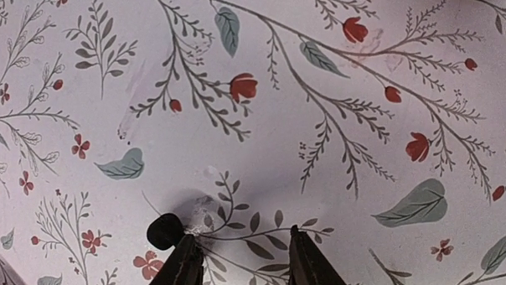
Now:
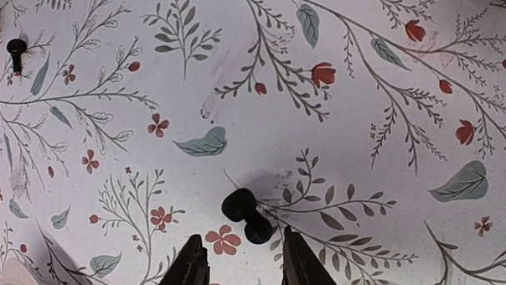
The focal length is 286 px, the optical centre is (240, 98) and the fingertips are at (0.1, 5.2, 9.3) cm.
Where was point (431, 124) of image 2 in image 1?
[374, 140]
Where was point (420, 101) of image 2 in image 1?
[360, 113]
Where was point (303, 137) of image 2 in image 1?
[222, 158]
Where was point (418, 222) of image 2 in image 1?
[362, 250]
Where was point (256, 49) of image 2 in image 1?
[171, 62]
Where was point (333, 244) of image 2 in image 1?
[264, 273]
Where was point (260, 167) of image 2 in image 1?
[178, 191]
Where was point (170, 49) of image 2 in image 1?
[89, 65]
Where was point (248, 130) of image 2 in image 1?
[164, 151]
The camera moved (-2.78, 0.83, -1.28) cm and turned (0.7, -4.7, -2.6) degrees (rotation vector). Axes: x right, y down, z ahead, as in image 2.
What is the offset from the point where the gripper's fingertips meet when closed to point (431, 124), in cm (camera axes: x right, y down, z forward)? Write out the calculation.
In image 1: (374, 140)
Lens distortion: too large to triangulate
Estimated depth ≈ 11.3 cm
Right of the camera ≈ 8.9 cm
Down from the camera ≈ 1.2 cm
Offset = (right, down, depth) − fingertips = (8.9, 1.2, 11.3) − (0.1, 5.2, 9.3) = (8.8, -4.0, 2.0) cm
Would the fingertips close on that exact spot? no
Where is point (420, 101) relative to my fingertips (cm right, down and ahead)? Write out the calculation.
In image 1: (360, 113)
Lens distortion: too large to triangulate
Estimated depth ≈ 11.6 cm
Right of the camera ≈ 8.4 cm
Down from the camera ≈ 0.1 cm
Offset = (right, down, depth) − fingertips = (8.4, 0.1, 11.6) − (0.1, 5.2, 9.3) = (8.3, -5.1, 2.3) cm
Would the fingertips close on that exact spot? no
